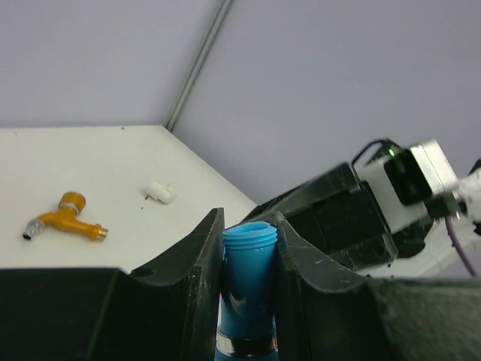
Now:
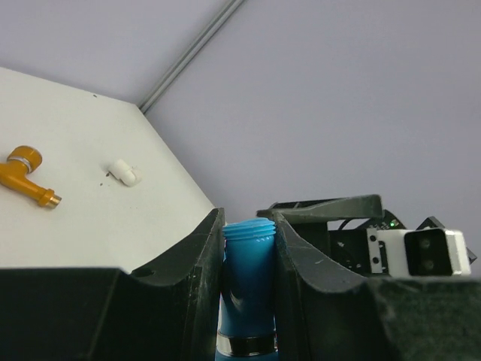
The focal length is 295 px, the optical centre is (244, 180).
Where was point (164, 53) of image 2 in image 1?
[173, 70]
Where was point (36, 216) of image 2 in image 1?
[90, 250]
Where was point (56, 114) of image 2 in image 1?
[92, 155]
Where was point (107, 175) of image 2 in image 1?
[146, 198]
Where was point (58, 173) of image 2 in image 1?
[102, 208]
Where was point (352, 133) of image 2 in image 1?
[374, 97]
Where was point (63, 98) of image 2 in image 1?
[95, 139]
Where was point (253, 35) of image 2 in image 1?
[252, 27]
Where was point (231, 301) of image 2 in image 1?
moved
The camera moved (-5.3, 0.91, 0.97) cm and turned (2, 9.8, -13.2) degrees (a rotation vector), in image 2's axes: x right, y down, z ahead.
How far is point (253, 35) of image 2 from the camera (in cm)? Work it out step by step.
Match in image 1: (252, 27)
Lens distortion: small
Without the rotation = (252, 27) rotated by (-2, -9.8, 13.2) degrees = (235, 40)
Shift in x = 235 - 253 = -18 px
Pixels from centre = 235 - 244 = -9 px
Depth = (focal length * move right - pixels from centre * move ahead) / shift = (295 * (-5.3) - (-9) * 0.97) / (-18) = (-1563.5 - (-8.73)) / (-18) = -1554.77 / (-18) = 86.4 cm
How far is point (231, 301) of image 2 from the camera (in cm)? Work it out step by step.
Match in image 1: it moved, so can't triangulate
Depth by eye: about 11.0 cm
